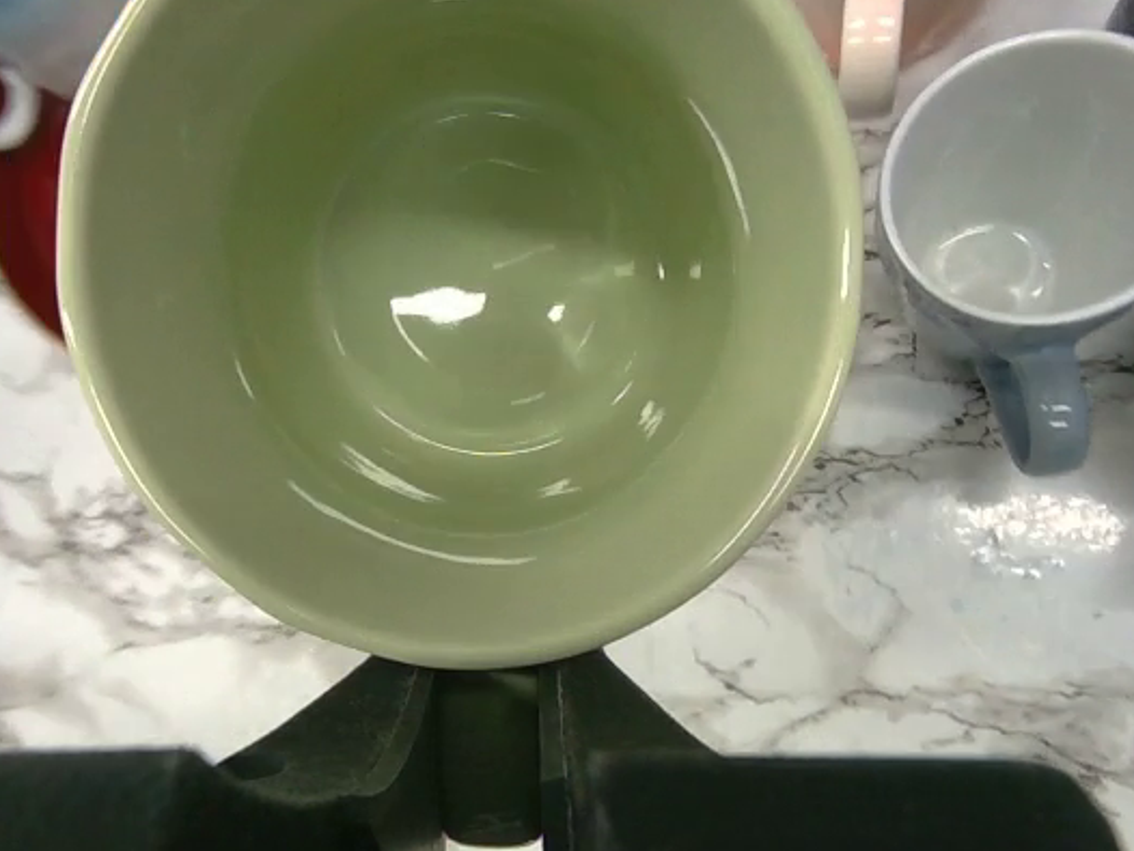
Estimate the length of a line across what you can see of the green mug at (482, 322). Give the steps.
True span ≈ 8.9 cm
Opposite edges: (65, 322), (856, 322)
Apparent span = 856 - 65 = 791 px
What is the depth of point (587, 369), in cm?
14.5
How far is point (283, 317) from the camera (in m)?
0.135
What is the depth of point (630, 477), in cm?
13.1
